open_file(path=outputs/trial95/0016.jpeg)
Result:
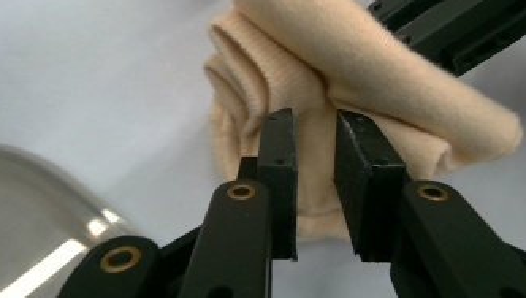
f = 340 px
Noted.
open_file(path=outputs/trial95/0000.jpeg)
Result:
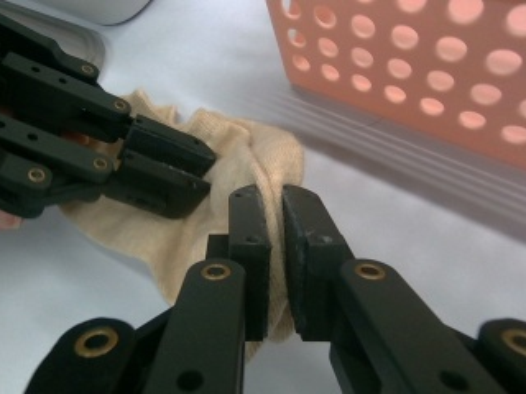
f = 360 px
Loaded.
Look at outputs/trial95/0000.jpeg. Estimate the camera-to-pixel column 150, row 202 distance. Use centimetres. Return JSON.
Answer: {"value_cm": 14.6}
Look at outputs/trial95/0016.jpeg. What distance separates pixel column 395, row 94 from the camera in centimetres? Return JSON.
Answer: {"value_cm": 7.5}
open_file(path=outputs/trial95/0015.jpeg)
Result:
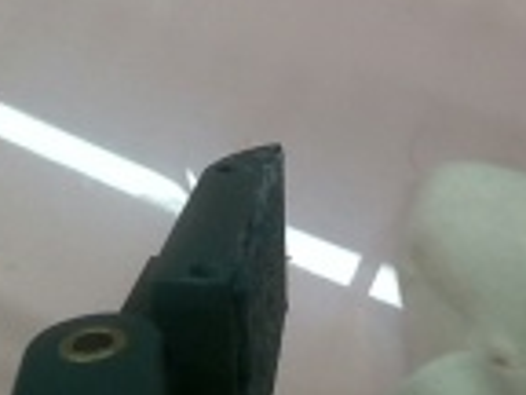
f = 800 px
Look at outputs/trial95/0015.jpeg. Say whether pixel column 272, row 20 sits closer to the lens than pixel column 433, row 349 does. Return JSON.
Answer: {"value": false}
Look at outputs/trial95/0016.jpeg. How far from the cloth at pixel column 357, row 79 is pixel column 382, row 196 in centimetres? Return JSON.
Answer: {"value_cm": 2.7}
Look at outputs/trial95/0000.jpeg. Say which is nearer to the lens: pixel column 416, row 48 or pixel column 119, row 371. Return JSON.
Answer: {"value": "pixel column 119, row 371"}
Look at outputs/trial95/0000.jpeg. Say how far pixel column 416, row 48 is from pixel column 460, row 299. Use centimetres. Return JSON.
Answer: {"value_cm": 9.3}
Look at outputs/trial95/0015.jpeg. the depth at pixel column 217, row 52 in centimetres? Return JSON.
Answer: {"value_cm": 17.8}
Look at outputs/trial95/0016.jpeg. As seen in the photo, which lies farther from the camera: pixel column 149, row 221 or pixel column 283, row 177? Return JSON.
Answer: {"value": "pixel column 149, row 221"}
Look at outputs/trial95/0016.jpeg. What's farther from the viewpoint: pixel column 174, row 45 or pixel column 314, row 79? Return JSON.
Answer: {"value": "pixel column 174, row 45"}
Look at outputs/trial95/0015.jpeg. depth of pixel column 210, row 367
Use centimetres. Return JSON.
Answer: {"value_cm": 7.6}
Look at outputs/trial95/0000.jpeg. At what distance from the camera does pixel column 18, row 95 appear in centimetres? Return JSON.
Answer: {"value_cm": 13.7}
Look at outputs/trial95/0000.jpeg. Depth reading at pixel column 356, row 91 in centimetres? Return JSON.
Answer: {"value_cm": 16.3}
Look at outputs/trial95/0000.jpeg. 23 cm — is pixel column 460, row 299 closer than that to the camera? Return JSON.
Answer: {"value": true}
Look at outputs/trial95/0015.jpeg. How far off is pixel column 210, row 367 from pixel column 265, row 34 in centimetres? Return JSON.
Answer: {"value_cm": 11.3}
